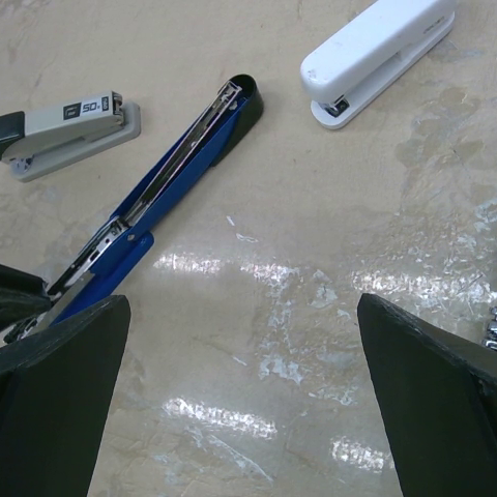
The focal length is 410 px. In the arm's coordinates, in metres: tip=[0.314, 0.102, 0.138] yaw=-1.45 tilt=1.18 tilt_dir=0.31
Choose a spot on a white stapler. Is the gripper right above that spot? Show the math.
White stapler: pixel (367, 56)
Going straight down, the gripper lands at: (324, 329)
Error right in the image ≈ 0.045 m
Error up in the image ≈ 0.150 m
Image right, in the arm's axes = (cos(yaw), sin(yaw)) = (cos(-1.45), sin(-1.45)) = (0.121, -0.993)
Image up, in the arm's axes = (-sin(yaw), cos(yaw)) = (0.993, 0.121)
Move = error right × image right + error up × image up = 0.045 × (0.121, -0.993) + 0.150 × (0.993, 0.121) = (0.154, -0.027) m
Target = tip + move = (0.314, 0.102) + (0.154, -0.027) = (0.468, 0.075) m
Length of the move = √(0.154² + (-0.027)²) = 0.156 m
Lined up (within 0.02 m)? 0.156 ≥ 0.02, so no
